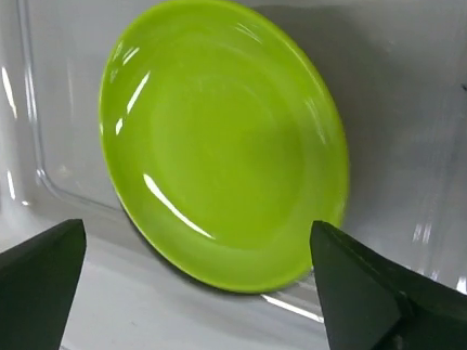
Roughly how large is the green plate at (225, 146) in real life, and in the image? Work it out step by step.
Physical size ≈ 15.4 cm
Opposite edges: (155, 6), (292, 281)
Size in the image = √((292 − 155)² + (281 − 6)²) = 307 px
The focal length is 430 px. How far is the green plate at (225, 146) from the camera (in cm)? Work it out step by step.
Depth = focal length × physical size / size in the image = 430 × 15.4 / 307 = 21.6 cm
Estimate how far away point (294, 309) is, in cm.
26.6
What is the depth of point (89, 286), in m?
0.373
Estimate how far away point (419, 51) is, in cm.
19.1
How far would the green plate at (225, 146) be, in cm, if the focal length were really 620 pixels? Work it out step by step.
Depth = focal length × physical size / size in the image = 620 × 15.4 / 307 = 31.1 cm
